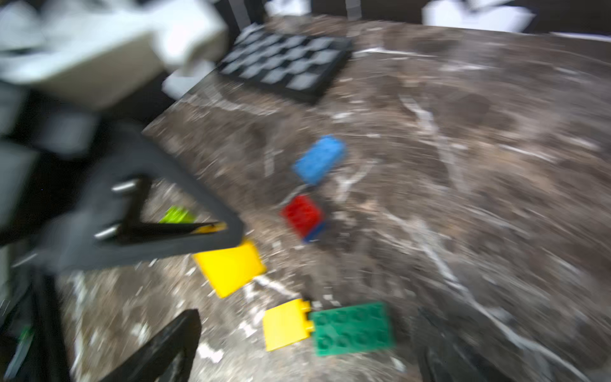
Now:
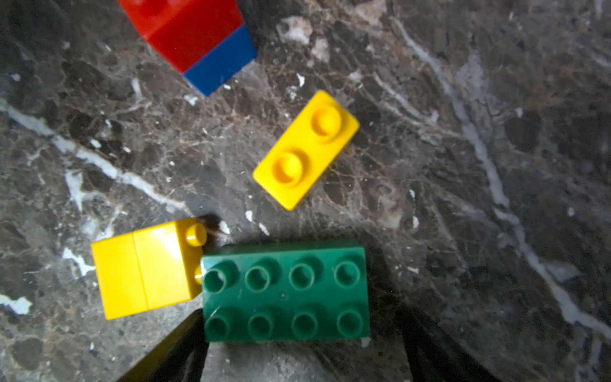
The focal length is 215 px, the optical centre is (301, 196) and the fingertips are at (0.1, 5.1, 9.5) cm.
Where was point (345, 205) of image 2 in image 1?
[373, 288]
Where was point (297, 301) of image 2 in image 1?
[356, 331]
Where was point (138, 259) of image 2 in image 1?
[282, 319]
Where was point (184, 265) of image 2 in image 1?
[302, 321]
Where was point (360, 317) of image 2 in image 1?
[384, 333]
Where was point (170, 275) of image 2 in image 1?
[295, 326]
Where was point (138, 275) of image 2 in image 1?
[282, 327]
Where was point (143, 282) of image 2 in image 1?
[284, 331]
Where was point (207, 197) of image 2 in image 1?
[308, 290]
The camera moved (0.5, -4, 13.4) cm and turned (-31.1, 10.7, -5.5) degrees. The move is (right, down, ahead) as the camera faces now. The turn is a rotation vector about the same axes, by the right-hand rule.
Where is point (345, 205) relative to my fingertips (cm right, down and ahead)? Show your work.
In image 1: (373, 288)
Lens distortion: small, but non-square pixels can throw off triangulation
Depth by eye ≈ 10.0 cm
Right of the camera = (x − centre x) × depth / focal length = (345 − 301) × 10.0 / 215 = 2.0 cm
Down from the camera = (y − centre y) × depth / focal length = (205 − 196) × 10.0 / 215 = 0.4 cm
Offset = (right, down, depth) − fingertips = (2.0, 0.4, 10.0) − (0.1, 5.1, 9.5) = (1.9, -4.7, 0.5) cm
Between the fingers? no
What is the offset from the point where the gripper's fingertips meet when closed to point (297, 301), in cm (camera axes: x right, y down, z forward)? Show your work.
In image 1: (356, 331)
Lens distortion: small, but non-square pixels can throw off triangulation
Depth by eye ≈ 8.0 cm
Right of the camera ≈ -0.2 cm
Down from the camera ≈ 3.7 cm
Offset = (right, down, depth) − fingertips = (-0.2, 3.7, 8.0) − (0.1, 5.1, 9.5) = (-0.3, -1.4, -1.5) cm
Between the fingers? no
